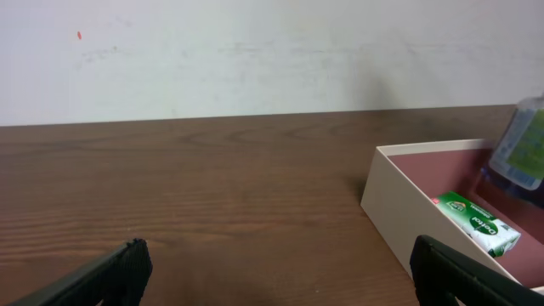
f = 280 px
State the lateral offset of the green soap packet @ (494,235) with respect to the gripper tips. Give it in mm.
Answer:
I'd say 230 mm to the right.
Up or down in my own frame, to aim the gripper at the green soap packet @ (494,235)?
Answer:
Move down.
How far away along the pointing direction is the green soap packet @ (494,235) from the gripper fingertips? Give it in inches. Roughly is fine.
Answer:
6 in more.
